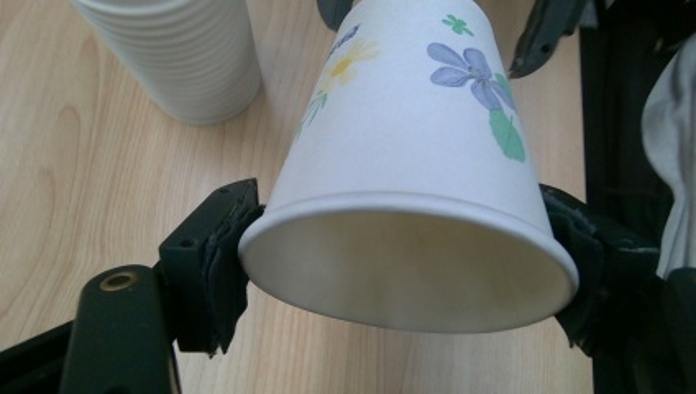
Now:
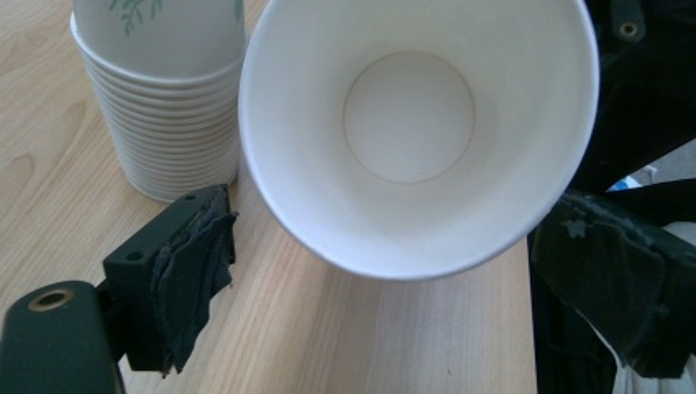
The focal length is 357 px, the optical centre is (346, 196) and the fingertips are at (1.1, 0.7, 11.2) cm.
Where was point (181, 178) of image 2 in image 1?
[209, 100]
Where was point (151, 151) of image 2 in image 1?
[173, 81]
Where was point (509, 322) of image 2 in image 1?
[559, 173]
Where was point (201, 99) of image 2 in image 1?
[202, 15]
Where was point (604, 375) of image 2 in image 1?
[659, 208]
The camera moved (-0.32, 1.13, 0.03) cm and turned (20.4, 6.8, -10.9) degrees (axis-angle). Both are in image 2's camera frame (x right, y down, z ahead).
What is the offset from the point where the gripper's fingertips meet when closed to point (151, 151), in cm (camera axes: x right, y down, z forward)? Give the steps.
In image 1: (173, 81)
Lens distortion: small
Corrected for the turn = (173, 81) rotated by (-20.4, -6.8, 10.9) degrees = (144, 174)
Disparity in y = 174 - 151 = 23 px
Pixels from centre = 174 - 196 = -22 px
Depth = (focal length · move down - pixels from centre · move ahead) / disparity = (357 · 1.13 - (-22) · 0.03) / 23 = (403.41 - (-0.66)) / 23 = 404.07 / 23 = 17.6 cm
Right of the camera = (x - centre x) · depth / focal length = (151 - 346) · 17.6 / 357 = -9.6 cm
Down from the camera = (y - centre y) · depth / focal length = (151 - 196) · 17.6 / 357 = -2.2 cm
From the fingertips = (right, down, depth) - fingertips = (-9.6, -2.2, 17.6) - (1.1, 0.7, 11.2) = (-10.7, -2.9, 6.4) cm
Would closing now pinch that exact spot? no
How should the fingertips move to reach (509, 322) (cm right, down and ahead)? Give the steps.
In image 1: (559, 173)
Lens distortion: small, but the shift is too small to rely on once the turn is undone
Estimated depth ≈ 24.6 cm
Right of the camera ≈ 11.4 cm
Down from the camera ≈ 8.8 cm
From the fingertips = (right, down, depth) - fingertips = (11.4, 8.8, 24.6) - (1.1, 0.7, 11.2) = (10.3, 8.1, 13.4) cm
Would closing now pinch that exact spot? no
